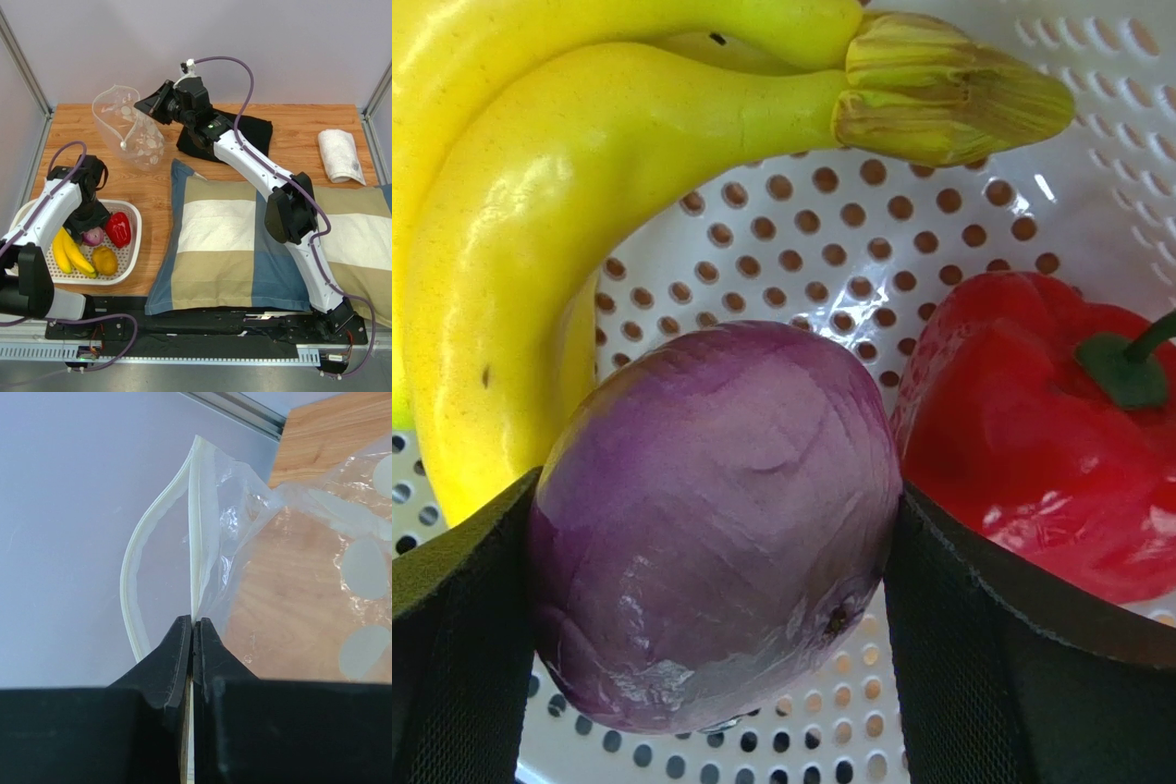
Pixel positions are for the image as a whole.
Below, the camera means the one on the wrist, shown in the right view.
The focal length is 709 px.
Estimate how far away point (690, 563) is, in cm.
10.4
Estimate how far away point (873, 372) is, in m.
0.21
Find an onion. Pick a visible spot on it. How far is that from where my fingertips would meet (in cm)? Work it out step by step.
Where the fingertips would meet: pixel (718, 489), depth ≈ 14.9 cm
Onion: pixel (719, 523), depth ≈ 10.5 cm
Forward = object depth − fingertip depth = 10.5 − 14.9 = -4.4 cm
Right of the fingertips ≈ 0.0 cm
Down from the fingertips ≈ -0.1 cm
Distance = √(forward² + right² + down²) = √((-4.4)² + 0.0² + (-0.1)²) = 4.4 cm
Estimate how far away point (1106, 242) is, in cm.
17.7
